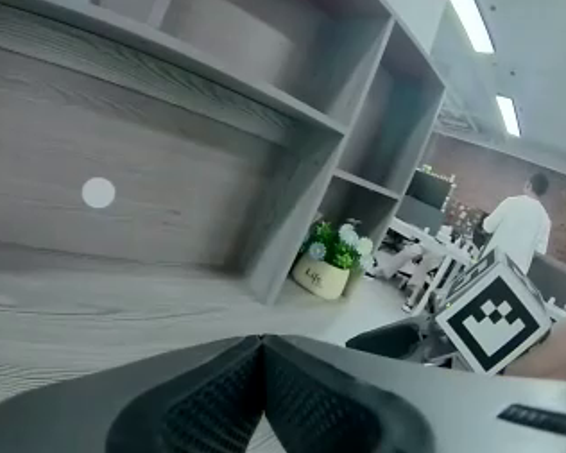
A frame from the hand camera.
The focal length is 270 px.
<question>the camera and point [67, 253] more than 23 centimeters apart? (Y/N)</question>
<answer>Y</answer>
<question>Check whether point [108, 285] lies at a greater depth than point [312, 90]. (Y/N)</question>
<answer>N</answer>
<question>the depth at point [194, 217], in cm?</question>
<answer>47.7 centimeters</answer>
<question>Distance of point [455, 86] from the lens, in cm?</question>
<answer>330.5 centimeters</answer>
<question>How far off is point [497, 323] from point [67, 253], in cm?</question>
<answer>54.1 centimeters</answer>
